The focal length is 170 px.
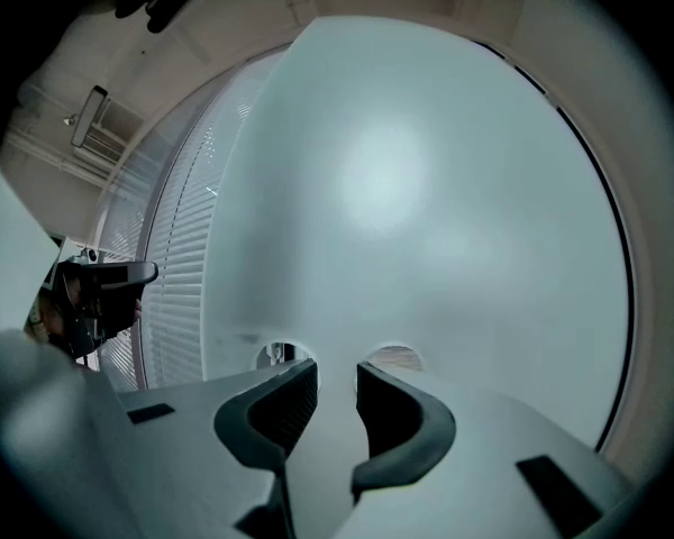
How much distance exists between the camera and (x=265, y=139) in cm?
30.6

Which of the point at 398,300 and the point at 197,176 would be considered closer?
the point at 398,300

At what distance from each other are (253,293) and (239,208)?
0.16 metres

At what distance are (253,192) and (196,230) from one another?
14.2 cm

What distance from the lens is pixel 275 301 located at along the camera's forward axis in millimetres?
251

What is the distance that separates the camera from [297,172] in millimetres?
282

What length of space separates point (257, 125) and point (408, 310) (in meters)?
0.51

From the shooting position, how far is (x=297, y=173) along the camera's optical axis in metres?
0.28

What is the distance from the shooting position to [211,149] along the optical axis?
0.33 metres

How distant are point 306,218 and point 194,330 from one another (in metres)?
0.29

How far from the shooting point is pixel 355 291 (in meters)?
0.24

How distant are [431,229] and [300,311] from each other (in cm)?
23.5

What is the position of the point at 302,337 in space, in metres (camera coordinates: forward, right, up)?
(0.237, -0.051, -0.100)

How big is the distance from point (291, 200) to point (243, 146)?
0.21 meters

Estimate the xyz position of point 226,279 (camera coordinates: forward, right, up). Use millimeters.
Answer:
(264, -190, -15)

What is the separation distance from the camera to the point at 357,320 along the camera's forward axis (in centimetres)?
23.1

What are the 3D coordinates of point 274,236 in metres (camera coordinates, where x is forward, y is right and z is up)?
(0.267, -0.102, 0.054)

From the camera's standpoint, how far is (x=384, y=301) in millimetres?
230

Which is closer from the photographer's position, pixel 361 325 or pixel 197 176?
pixel 361 325

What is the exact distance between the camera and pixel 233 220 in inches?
11.02
